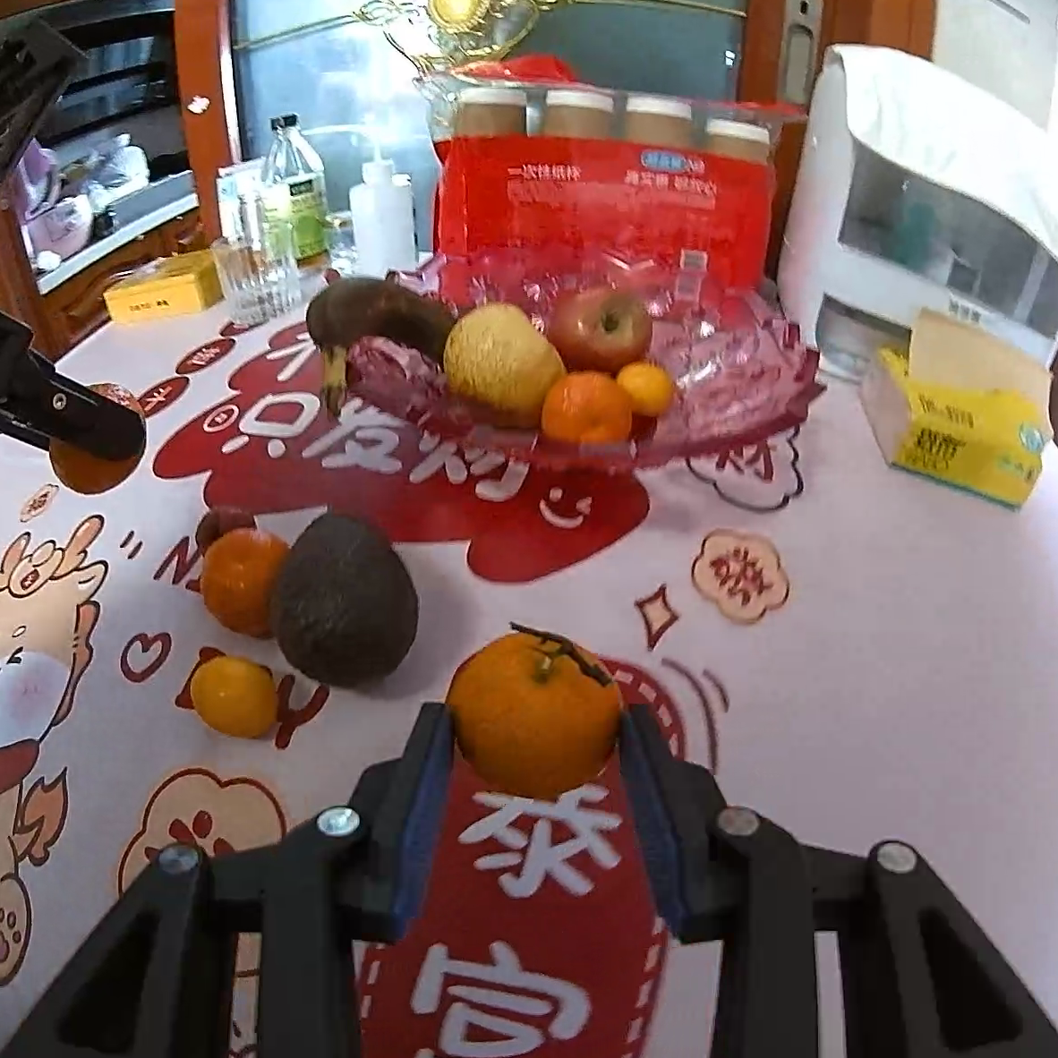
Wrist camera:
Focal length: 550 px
Question: Does the lychee sit sideways between the small stemmed orange at pixel (533,715) and the image's left edge?
A. no B. yes
Answer: B. yes

Question: Sweeping your gaze down the frame from its upper edge, which would you notice first, the avocado or the pale yellow pear?
A. the avocado B. the pale yellow pear
Answer: B. the pale yellow pear

Question: If the red package and the small stemmed orange at pixel (533,715) swapped places, would the red package look smaller to the camera afterward?
A. yes B. no
Answer: B. no

Question: If a reach ended at the small stemmed orange at pixel (533,715) instead of the lychee, which way must the arm go to fix it, left or right?
A. right B. left
Answer: B. left

Question: Suppose the red package got nudged directly away from the avocado. Would it move to the right or left in the image?
A. right B. left
Answer: A. right

Question: If the arm reached for the image centre instead of the avocado, which way would it need to shift to reach the avocado, left or right?
A. right B. left
Answer: B. left

